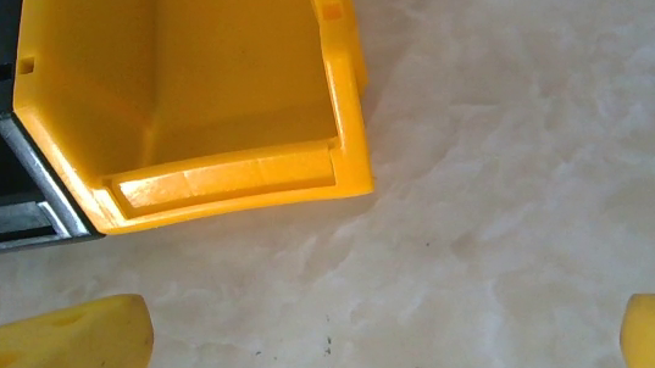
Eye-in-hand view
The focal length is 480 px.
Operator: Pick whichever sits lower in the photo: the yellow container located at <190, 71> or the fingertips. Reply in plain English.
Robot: In the photo, the fingertips appear lower than the yellow container located at <190, 71>.
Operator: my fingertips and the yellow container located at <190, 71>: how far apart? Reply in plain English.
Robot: From the end effector fingertips to the yellow container located at <190, 71> it is 20.3 centimetres.
